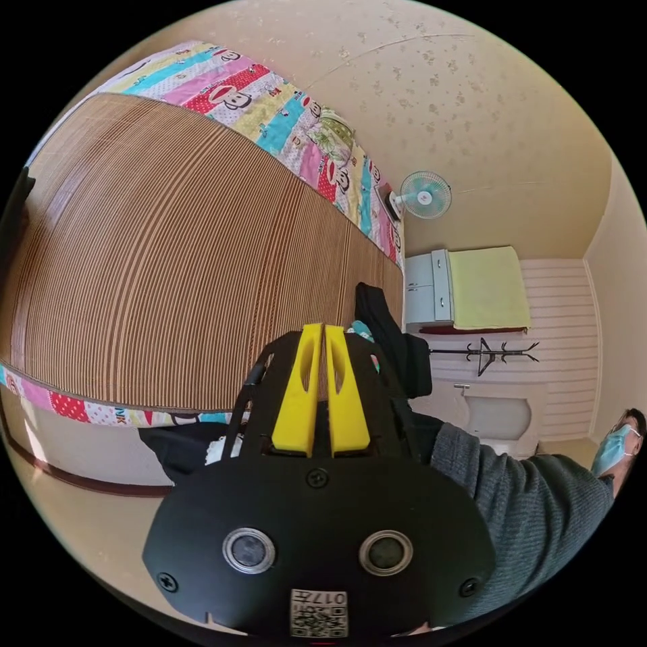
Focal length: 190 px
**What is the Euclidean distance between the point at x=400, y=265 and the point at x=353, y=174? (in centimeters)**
About 73.5 centimeters.

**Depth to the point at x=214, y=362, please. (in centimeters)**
About 42.4 centimeters.

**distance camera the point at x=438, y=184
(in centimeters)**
About 102.5 centimeters.

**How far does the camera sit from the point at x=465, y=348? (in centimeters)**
About 206.1 centimeters.

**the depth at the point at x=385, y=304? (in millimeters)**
About 916 millimeters.

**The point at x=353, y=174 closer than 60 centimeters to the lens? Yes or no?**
No.

